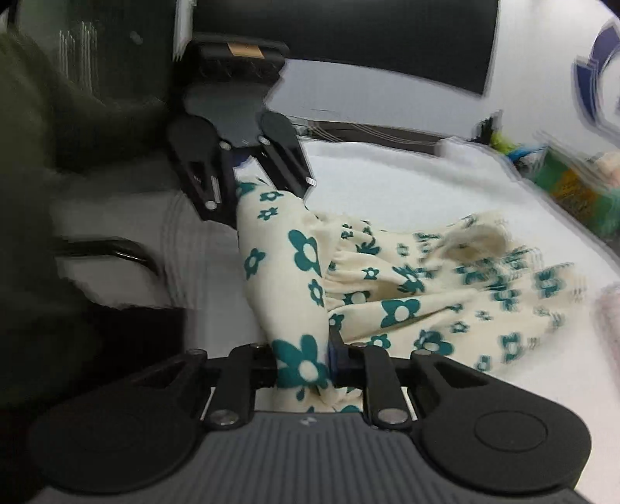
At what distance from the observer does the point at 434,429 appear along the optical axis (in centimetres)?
5.0

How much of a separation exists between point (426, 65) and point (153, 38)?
6.782ft

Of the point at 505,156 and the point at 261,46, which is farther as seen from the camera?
the point at 505,156

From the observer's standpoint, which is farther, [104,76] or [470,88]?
[470,88]

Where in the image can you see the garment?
[407, 295]

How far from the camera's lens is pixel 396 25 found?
59.40 inches

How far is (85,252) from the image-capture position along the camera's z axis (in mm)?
442

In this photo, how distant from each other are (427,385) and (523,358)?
202 millimetres

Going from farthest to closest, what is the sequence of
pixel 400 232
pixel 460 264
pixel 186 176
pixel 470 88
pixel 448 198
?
pixel 470 88 > pixel 448 198 > pixel 400 232 > pixel 460 264 > pixel 186 176

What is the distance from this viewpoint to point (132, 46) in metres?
1.353

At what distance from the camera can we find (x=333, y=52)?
1.600m

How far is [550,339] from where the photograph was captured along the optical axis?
206 mm

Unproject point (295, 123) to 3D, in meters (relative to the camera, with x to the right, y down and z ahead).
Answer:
(-0.037, -0.359, 0.676)

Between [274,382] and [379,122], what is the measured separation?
7.558ft

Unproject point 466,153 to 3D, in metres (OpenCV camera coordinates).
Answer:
(0.330, -0.233, 0.516)

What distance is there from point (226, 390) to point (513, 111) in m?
3.067

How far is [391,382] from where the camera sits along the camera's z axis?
0.237 ft

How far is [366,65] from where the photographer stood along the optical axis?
1699 mm
